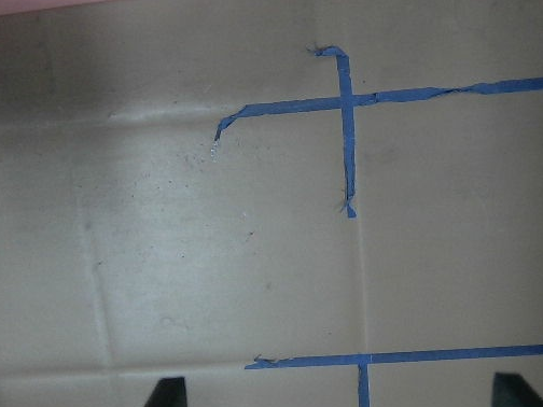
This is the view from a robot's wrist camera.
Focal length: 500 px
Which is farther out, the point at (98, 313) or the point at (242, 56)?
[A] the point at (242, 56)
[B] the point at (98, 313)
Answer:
B
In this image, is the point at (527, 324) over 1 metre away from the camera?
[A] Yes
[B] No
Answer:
B
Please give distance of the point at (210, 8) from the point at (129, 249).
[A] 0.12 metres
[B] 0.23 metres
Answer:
B
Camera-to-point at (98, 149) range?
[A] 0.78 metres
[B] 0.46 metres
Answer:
B
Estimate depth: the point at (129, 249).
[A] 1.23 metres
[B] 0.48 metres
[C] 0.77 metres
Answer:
B
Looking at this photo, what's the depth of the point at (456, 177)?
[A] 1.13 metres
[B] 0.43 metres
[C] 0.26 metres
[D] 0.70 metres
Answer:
B
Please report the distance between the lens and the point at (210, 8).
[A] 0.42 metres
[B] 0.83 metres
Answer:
A
